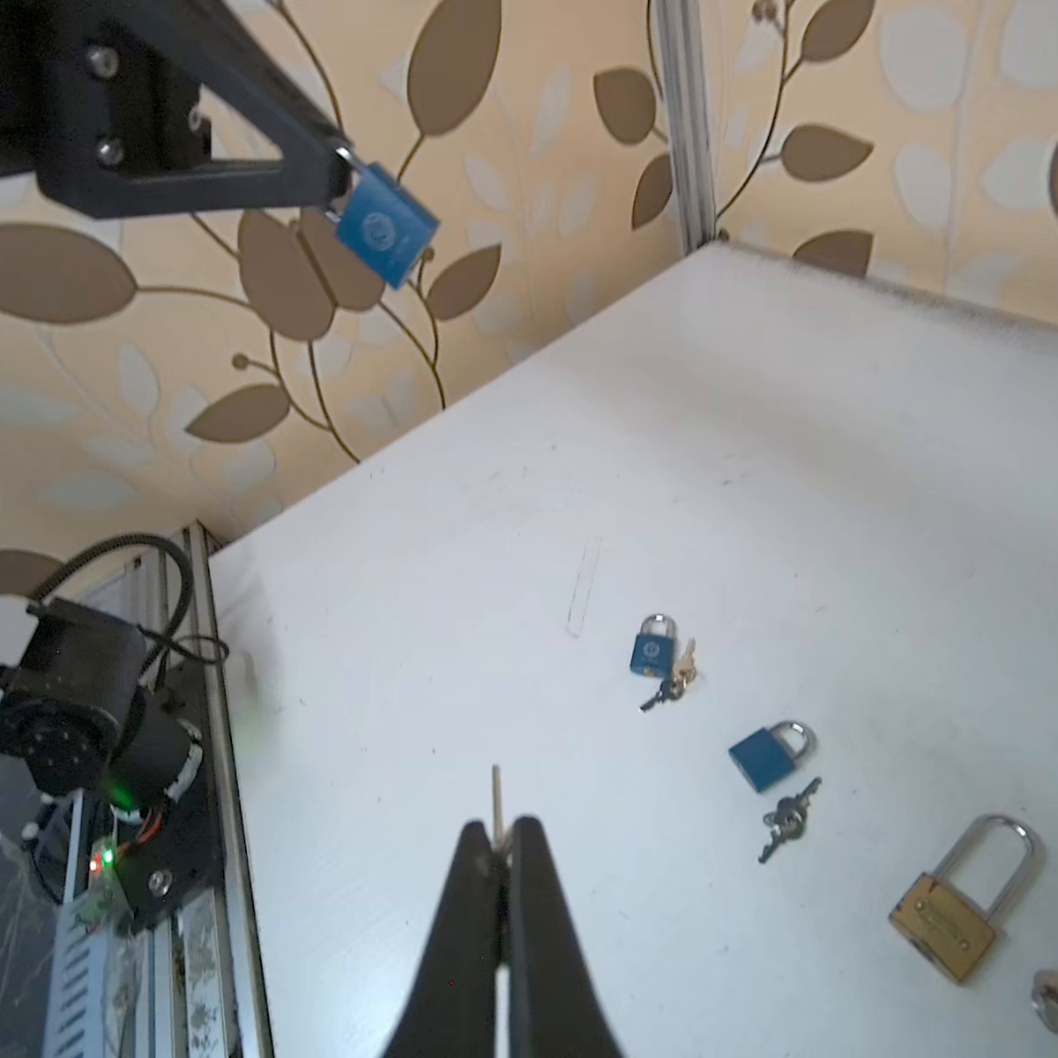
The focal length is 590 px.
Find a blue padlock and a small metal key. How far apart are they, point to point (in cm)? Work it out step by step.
Blue padlock: pixel (762, 755), depth ≈ 32.4 cm
Small metal key: pixel (786, 821), depth ≈ 30.4 cm
Gap across the image ≈ 2.4 cm
Depth gap = 32.4 − 30.4 = 2.0 cm
Total distance = √(gap across the image² + depth gap²) = √(2.4² + 2.0²) = 3.1 cm
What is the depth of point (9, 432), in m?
0.564
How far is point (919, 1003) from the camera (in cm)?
24.8
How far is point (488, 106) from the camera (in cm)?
62.8
